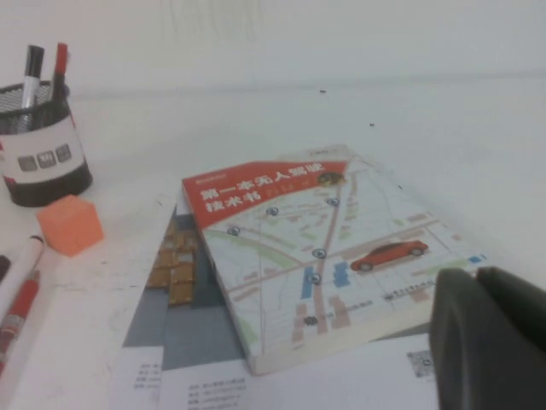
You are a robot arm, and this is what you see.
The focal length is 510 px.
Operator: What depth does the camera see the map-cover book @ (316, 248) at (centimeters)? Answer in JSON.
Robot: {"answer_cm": 40.6}
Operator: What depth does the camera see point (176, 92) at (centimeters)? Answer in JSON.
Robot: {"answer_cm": 88.2}
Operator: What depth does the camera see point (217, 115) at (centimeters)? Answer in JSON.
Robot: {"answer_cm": 77.3}
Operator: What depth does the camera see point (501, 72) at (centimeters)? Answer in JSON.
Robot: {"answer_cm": 89.5}
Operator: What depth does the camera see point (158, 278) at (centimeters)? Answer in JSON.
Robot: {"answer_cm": 41.2}
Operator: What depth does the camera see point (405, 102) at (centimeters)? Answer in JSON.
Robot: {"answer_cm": 78.6}
